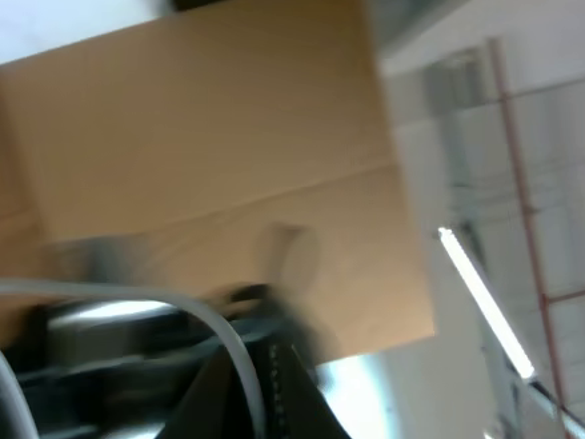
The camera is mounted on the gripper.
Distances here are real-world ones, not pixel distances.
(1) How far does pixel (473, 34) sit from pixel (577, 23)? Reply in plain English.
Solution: Around 533 millimetres.
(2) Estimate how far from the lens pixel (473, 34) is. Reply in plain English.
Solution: Maybe 2485 millimetres.
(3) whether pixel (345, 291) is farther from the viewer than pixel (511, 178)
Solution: no
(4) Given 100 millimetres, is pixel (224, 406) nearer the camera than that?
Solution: yes
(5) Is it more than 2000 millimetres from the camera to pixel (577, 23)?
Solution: yes
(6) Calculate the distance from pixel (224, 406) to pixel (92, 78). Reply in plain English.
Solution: It's about 940 millimetres.
